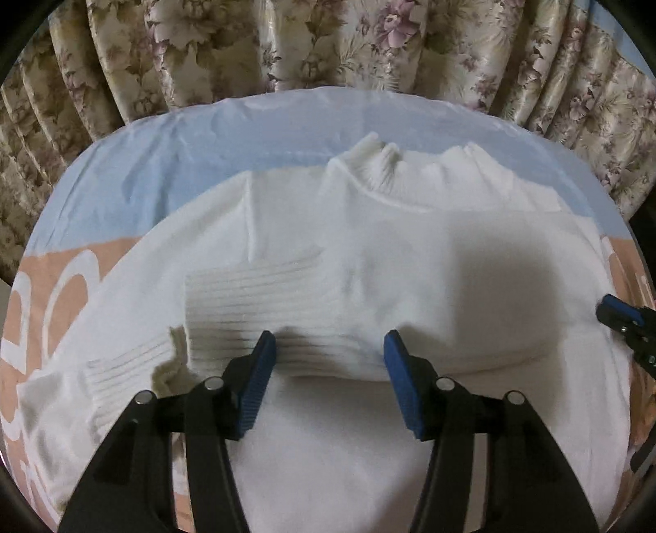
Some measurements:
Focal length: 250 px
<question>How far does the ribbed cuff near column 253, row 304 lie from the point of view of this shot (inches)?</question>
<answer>4.9 inches</answer>
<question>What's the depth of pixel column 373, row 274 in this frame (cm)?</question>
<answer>14.3 centimetres</answer>
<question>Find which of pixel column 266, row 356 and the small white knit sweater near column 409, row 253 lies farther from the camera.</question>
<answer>The small white knit sweater near column 409, row 253</answer>
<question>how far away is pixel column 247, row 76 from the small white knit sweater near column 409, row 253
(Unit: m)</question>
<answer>0.565 metres</answer>
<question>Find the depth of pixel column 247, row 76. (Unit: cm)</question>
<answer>43.0 centimetres</answer>
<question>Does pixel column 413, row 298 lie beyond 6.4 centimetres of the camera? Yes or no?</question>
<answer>Yes</answer>
